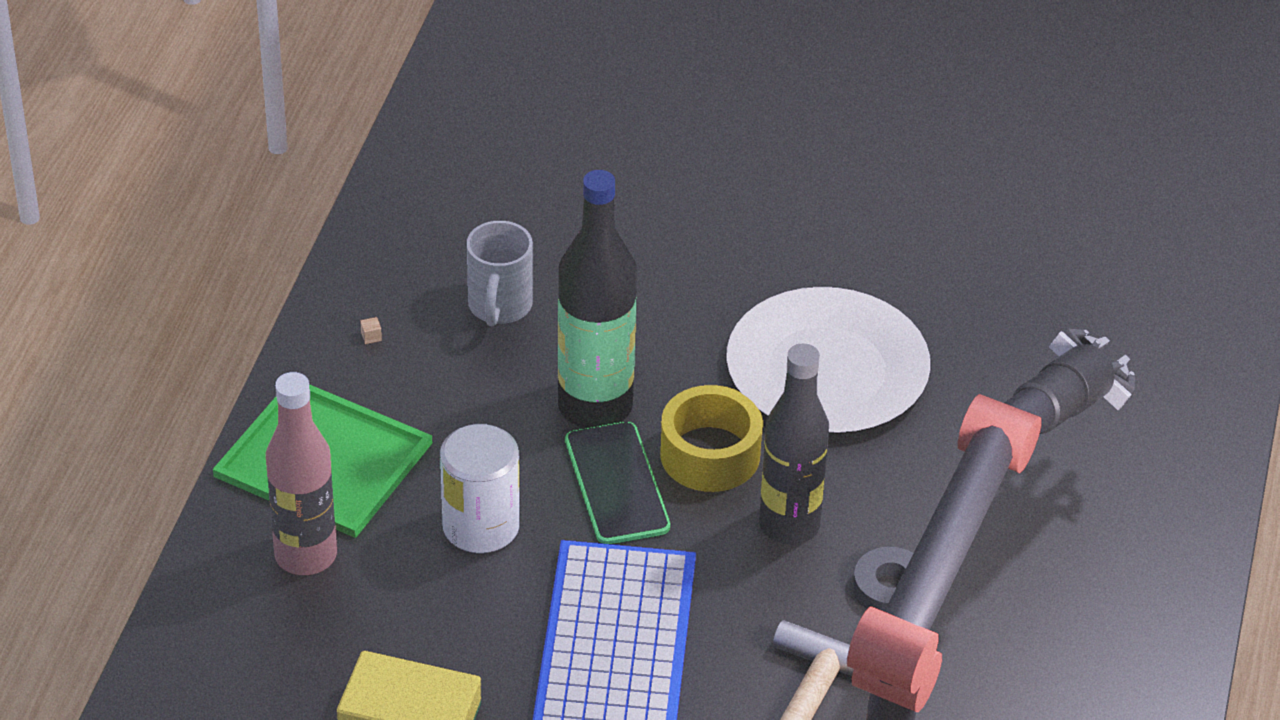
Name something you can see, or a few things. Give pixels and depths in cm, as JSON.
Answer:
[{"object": "plate", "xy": [850, 345], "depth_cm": 326.9}]

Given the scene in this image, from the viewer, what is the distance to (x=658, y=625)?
298.8cm

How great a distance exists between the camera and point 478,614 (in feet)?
9.877

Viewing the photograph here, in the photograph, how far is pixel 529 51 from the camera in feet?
11.791

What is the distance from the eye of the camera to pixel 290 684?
2946mm

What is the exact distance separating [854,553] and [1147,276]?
1.682 ft

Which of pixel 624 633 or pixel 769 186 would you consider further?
pixel 769 186

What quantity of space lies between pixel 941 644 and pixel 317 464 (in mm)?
610

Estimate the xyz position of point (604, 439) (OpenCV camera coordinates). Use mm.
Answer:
(-35, 79, 3162)

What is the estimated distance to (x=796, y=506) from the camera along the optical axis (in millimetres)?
3042

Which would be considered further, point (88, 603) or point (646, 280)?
point (88, 603)

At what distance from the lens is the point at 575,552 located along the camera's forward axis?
3045 mm

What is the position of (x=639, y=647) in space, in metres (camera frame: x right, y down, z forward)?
(0.000, 0.268, 2.965)

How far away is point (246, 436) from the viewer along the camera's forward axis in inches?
124.06

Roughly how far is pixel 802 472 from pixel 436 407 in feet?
1.347

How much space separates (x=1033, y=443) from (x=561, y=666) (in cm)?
48.2

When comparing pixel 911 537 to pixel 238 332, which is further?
pixel 238 332

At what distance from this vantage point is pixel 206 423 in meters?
4.308
